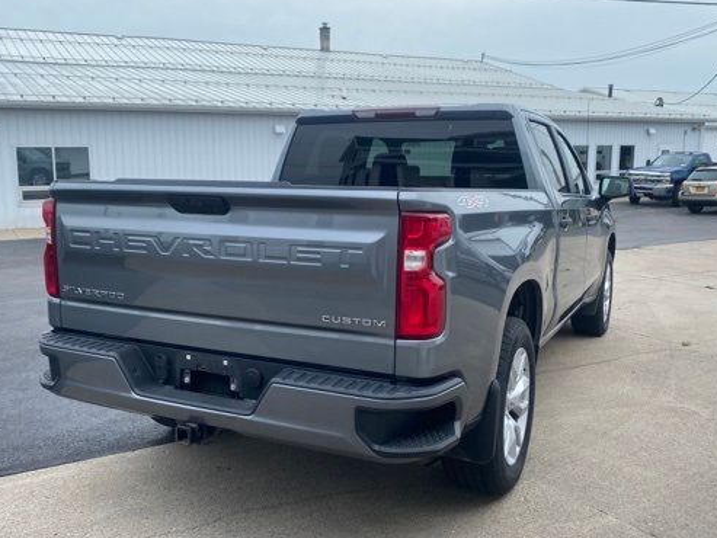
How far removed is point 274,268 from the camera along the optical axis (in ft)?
10.4

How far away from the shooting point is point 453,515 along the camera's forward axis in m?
3.76

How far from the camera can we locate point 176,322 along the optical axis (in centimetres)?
347

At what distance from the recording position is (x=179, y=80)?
2392cm

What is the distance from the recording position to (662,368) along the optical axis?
632 centimetres

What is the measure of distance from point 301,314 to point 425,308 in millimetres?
524

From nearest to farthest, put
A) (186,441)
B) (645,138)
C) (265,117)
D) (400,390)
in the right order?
(400,390) → (186,441) → (265,117) → (645,138)

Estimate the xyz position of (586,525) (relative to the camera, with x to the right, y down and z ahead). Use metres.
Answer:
(1.08, 1.21, 3.64)

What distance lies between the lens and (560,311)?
5338 millimetres

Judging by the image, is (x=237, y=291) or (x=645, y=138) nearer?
(x=237, y=291)

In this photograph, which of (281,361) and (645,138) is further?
(645,138)

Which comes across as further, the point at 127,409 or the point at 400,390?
the point at 127,409

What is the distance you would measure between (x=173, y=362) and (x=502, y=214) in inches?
67.1

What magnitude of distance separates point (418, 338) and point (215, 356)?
3.16 feet

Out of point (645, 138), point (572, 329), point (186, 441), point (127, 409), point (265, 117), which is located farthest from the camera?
point (645, 138)

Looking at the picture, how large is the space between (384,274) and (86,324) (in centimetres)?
167

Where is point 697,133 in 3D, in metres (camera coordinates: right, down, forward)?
(14.22, -5.71, 32.55)

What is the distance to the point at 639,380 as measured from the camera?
19.7 ft

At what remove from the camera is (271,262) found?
3181 millimetres

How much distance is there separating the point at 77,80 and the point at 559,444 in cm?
2025

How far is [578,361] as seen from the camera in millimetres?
6517

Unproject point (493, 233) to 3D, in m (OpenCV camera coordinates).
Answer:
(0.62, -0.16, 3.54)

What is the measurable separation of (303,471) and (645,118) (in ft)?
96.0
